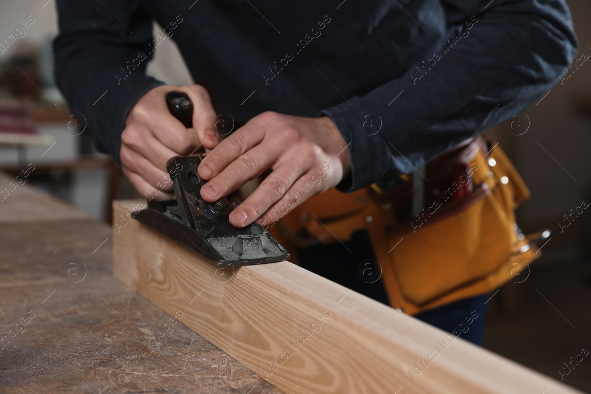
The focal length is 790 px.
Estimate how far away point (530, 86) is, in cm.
100.5
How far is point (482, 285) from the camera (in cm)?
118.5
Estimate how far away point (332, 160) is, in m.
0.94
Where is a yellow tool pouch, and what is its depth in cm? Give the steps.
Position in the image: (430, 234)
Edges: (274, 234), (515, 224)
Size in the image = √((515 − 274)² + (234 − 224)²) = 241 px
Physical size ≈ 36.0 cm
Distance = focal length × physical size / size in the image = 790 × 36.0 / 241 = 118.0 cm
